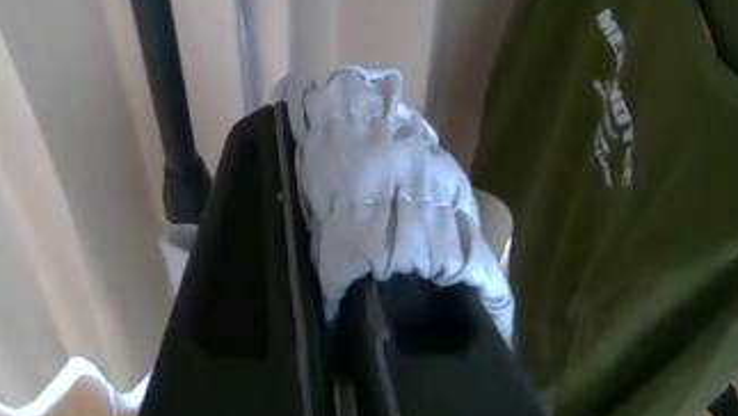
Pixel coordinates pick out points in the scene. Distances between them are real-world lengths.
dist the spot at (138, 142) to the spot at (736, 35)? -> 20.0 inches
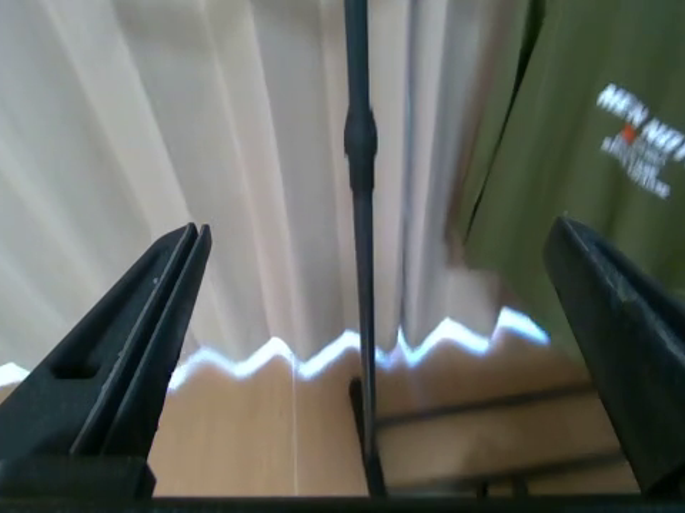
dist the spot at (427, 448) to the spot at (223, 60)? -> 32.7 inches
